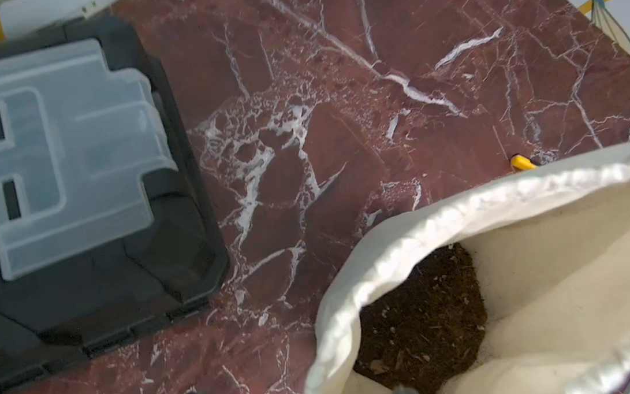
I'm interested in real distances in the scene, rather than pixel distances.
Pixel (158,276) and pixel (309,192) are 23.3cm apart.
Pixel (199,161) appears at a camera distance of 42.9cm.
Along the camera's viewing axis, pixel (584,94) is 54.6cm out.
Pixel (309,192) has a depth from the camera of 44.0cm.
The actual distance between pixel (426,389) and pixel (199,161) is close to 31.8cm.
